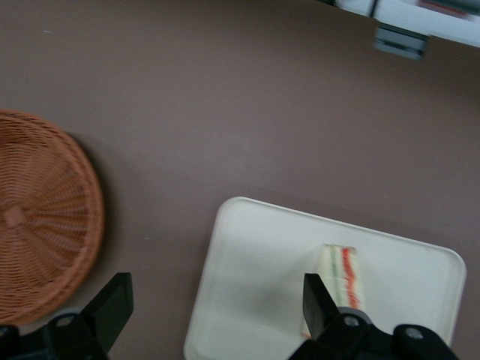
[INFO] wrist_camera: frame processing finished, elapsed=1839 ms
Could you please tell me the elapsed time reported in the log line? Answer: The reported elapsed time is 1839 ms.
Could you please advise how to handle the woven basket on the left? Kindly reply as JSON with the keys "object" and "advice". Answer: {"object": "woven basket", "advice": "Grip it gently by the rim and avoid squeezing hard, so the weave is not bent or broken."}
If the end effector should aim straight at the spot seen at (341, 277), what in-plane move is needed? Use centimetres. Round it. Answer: Pointing the fingers straight at the spot seen at (341, 277) calls for a shift of 12 cm right and 7 cm down.
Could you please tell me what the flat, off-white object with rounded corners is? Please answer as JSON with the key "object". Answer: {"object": "tray"}
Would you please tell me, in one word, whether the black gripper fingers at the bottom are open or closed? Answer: Open
